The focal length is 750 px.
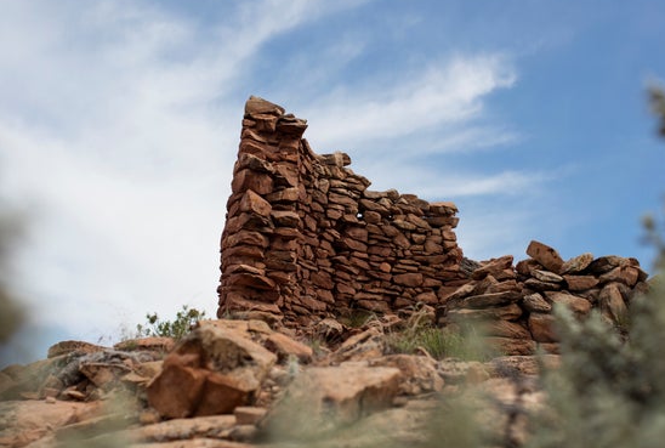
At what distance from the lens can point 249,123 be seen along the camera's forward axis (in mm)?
12483

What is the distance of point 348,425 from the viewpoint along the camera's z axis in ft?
12.8

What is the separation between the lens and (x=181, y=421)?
178 inches

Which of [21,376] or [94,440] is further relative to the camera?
[21,376]

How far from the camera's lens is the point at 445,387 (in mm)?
4488

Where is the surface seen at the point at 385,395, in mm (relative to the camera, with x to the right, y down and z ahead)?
(289, 938, 4149)

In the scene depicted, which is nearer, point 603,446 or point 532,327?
point 603,446

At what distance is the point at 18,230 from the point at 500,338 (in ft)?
25.2

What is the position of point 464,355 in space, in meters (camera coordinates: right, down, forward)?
(1.20, 1.19, 6.89)

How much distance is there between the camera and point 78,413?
5.28 meters

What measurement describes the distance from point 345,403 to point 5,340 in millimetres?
2346

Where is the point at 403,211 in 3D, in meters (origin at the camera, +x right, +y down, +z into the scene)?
(1.41, -0.24, 15.01)

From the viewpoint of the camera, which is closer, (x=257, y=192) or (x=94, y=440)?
(x=94, y=440)

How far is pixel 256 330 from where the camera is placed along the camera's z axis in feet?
20.6

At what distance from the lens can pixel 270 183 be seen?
12.2 m

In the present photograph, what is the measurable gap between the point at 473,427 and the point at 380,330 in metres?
4.60

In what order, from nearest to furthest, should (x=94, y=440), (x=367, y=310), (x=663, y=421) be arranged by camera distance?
(x=663, y=421)
(x=94, y=440)
(x=367, y=310)

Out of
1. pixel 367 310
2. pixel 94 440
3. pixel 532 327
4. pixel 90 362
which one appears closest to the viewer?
pixel 94 440

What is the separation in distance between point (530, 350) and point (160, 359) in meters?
6.02

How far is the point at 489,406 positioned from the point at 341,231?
34.6 feet

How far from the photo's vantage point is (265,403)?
180 inches

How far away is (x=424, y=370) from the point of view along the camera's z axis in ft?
15.1

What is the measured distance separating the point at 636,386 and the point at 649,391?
0.18 ft
